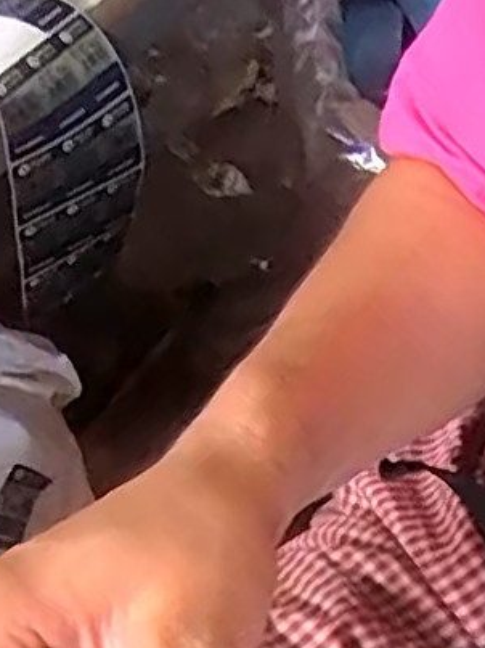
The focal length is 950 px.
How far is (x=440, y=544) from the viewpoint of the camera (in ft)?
1.276

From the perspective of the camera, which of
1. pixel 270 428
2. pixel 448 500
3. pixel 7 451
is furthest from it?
pixel 7 451

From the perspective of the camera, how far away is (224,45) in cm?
174.5

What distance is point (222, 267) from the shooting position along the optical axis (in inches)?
56.70

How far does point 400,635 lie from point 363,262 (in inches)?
5.66

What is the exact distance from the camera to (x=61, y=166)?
60.4 centimetres

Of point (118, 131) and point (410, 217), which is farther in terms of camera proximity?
point (118, 131)

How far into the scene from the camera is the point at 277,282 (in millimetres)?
1425

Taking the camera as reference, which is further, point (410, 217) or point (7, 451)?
point (7, 451)

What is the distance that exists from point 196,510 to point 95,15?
45.8cm

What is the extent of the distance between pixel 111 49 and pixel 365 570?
1.239 feet

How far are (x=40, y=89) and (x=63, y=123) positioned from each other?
0.026 meters

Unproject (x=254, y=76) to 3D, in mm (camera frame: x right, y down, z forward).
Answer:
(19, -461, 1852)

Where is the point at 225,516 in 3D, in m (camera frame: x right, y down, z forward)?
(-0.004, 0.048, 0.231)

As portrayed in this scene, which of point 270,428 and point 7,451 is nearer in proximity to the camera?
point 270,428

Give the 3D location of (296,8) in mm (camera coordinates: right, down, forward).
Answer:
(39, -240, 766)

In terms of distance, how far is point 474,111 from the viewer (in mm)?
352

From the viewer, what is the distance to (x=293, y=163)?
1.614 metres

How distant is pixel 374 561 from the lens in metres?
0.394

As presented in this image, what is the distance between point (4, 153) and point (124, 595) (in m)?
0.396

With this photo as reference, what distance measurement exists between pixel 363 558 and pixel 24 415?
31.5 centimetres

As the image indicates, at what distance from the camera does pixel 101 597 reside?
0.211 m

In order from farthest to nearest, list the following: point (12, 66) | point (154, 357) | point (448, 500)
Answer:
point (154, 357), point (12, 66), point (448, 500)
